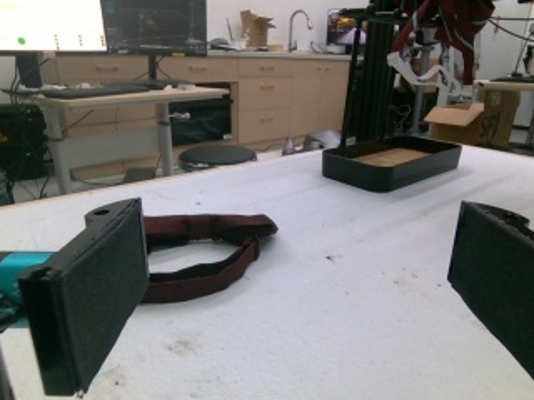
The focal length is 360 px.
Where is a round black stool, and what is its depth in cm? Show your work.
Position in the image: (209, 155)
Endpoints: (178, 161), (249, 150)
Span in pixels = √((249 - 178)² + (161 - 150)²) = 72 px
Physical span ≈ 30.1 cm
Distance from the camera = focal length · physical span / span in pixels = 360 · 30.1 / 72 = 150.5 cm
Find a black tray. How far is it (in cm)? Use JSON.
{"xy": [381, 177], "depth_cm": 39.7}
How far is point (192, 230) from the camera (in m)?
0.279
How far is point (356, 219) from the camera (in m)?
0.333
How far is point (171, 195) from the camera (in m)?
0.385
